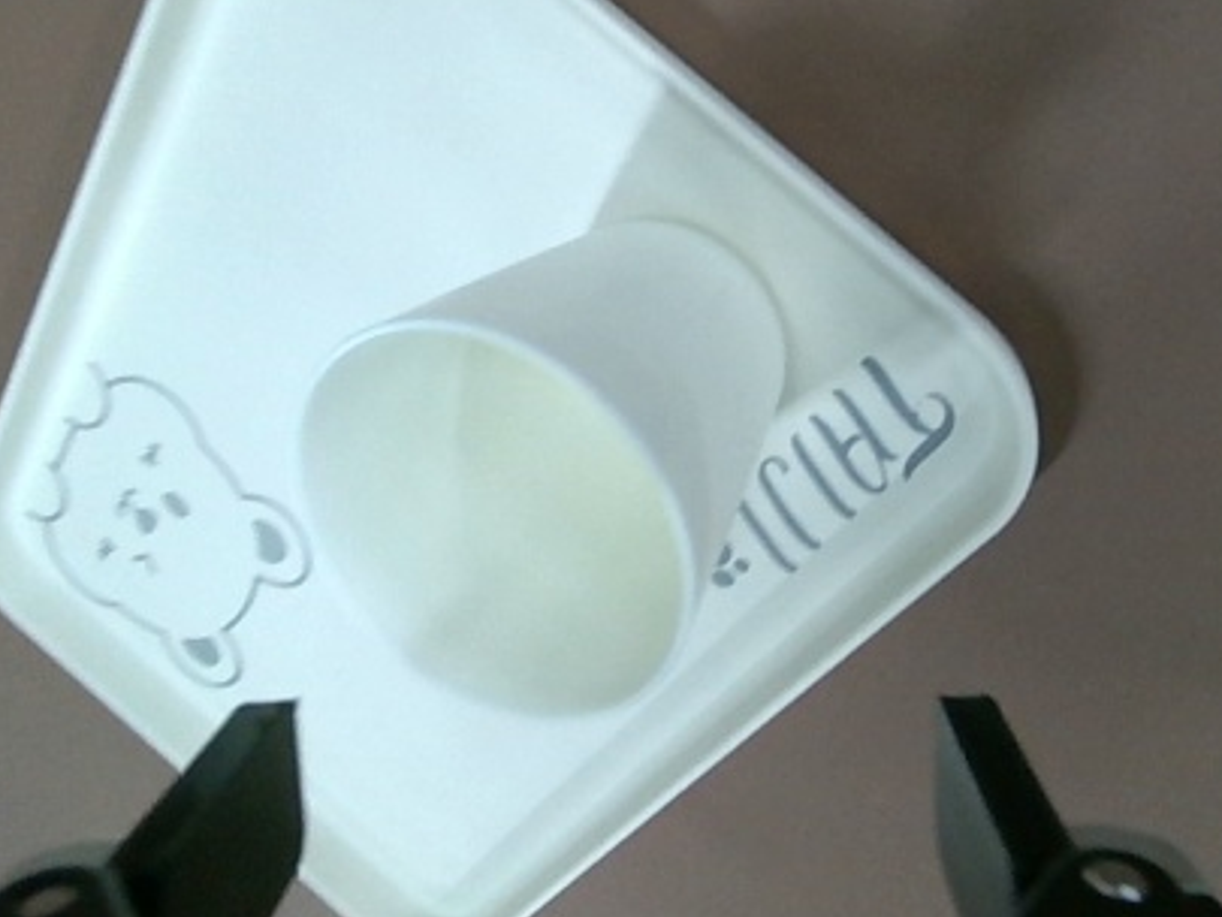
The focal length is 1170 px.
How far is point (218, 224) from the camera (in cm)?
29.3
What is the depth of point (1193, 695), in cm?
24.9
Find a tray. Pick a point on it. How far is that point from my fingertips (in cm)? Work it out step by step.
Where the fingertips would meet: pixel (617, 725), depth ≈ 16.4 cm
Tray: pixel (375, 101), depth ≈ 26.2 cm
Forward = object depth - fingertip depth = 26.2 - 16.4 = 9.8 cm
Right of the fingertips ≈ -6.1 cm
Down from the fingertips ≈ -10.4 cm
Total distance = √(forward² + right² + down²) = √(9.8² + (-6.1)² + (-10.4)²) = 15.5 cm
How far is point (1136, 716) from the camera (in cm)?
25.7
